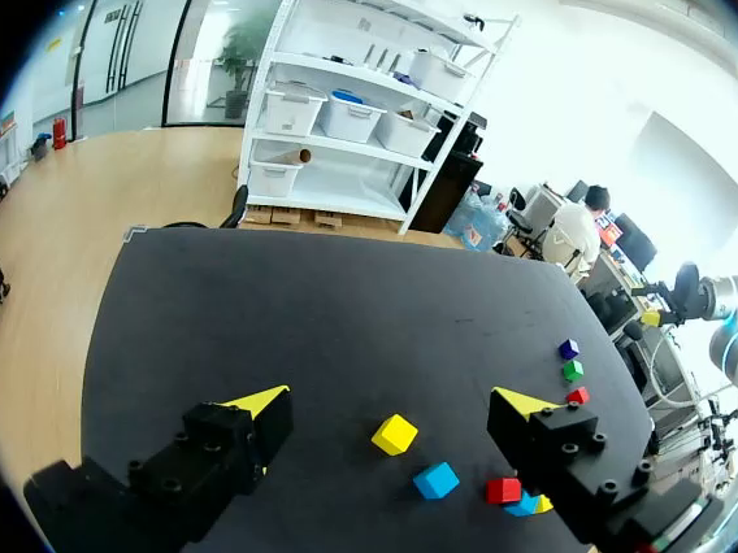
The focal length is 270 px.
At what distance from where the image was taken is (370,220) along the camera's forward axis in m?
1.924

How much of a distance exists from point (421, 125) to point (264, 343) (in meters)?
1.447

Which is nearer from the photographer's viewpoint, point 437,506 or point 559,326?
point 437,506

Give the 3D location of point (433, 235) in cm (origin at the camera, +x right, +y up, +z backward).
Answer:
(49.9, 32.3, -208.4)

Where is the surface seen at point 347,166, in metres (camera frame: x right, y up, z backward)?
(-0.161, 0.785, -1.846)

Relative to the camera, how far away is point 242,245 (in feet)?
1.247

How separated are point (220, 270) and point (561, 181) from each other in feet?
11.680

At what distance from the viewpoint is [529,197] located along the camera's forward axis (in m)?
2.683

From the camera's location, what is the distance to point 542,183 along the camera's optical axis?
8.398 feet

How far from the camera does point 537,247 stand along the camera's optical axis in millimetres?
2298

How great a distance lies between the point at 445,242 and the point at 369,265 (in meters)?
1.756

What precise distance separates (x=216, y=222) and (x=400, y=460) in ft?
5.427

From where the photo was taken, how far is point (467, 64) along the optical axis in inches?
49.33

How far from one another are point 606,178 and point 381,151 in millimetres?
3293

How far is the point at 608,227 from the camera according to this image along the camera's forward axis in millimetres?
1952

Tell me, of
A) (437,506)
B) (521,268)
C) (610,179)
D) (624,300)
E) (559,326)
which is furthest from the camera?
(610,179)

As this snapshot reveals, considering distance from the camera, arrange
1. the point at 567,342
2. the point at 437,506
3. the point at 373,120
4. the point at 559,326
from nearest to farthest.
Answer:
the point at 437,506 < the point at 567,342 < the point at 559,326 < the point at 373,120

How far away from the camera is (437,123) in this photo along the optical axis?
1.728 meters

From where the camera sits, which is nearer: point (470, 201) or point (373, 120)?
point (373, 120)

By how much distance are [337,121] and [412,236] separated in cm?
100.6

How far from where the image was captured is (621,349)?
158.5cm

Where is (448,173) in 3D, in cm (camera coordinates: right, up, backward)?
(52.9, 70.8, -171.0)
